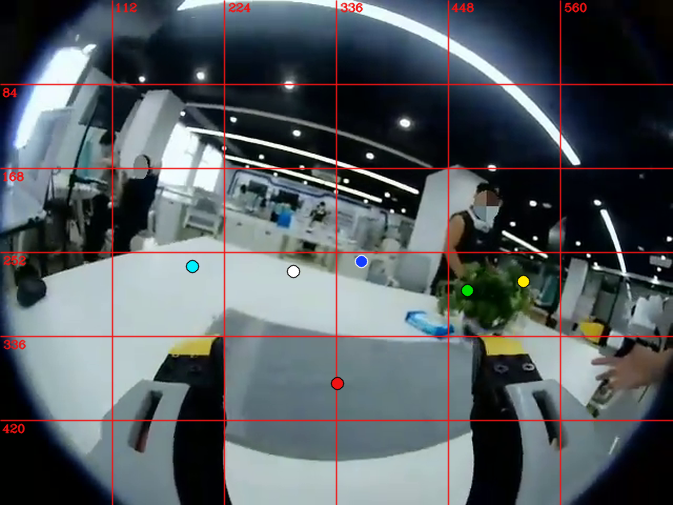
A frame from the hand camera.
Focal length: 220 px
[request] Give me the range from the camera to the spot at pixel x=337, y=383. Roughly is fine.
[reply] around 32 cm
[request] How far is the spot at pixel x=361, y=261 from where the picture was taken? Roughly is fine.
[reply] around 301 cm
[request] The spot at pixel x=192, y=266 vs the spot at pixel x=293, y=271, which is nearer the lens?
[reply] the spot at pixel x=192, y=266
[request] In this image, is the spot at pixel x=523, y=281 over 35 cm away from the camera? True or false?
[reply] true
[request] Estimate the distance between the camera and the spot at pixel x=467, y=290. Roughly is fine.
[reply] around 69 cm
